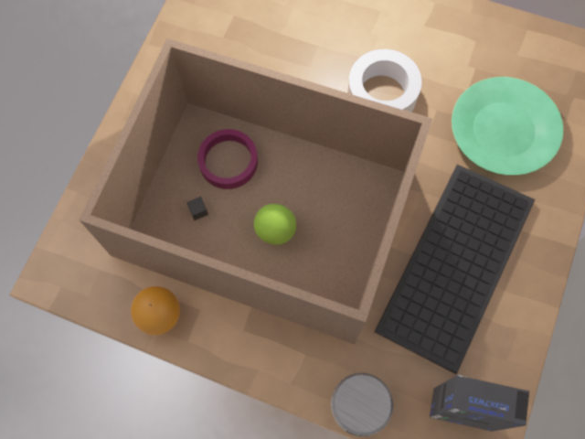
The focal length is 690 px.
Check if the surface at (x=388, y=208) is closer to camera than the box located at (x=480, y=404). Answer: no
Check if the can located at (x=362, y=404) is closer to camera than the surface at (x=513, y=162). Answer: yes
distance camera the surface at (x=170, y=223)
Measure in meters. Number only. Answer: 1.089
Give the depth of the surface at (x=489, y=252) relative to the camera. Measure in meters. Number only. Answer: 1.056
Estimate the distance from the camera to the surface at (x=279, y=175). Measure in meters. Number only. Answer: 1.116
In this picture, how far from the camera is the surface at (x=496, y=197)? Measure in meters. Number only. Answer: 1.088
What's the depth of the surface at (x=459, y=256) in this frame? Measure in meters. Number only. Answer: 1.058
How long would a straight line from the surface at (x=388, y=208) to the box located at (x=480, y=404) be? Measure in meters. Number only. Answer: 0.354
